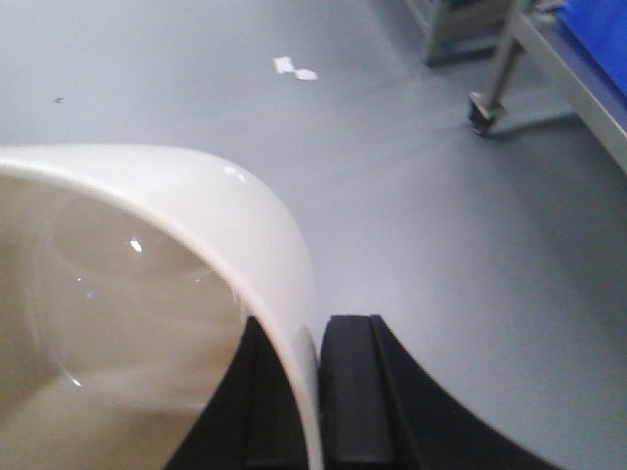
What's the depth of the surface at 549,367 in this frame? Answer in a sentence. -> The surface at 549,367 lies at roughly 1014mm from the camera.
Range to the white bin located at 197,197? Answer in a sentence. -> Measured from the camera, the white bin located at 197,197 is 118mm away.
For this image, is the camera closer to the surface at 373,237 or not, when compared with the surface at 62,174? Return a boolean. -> False
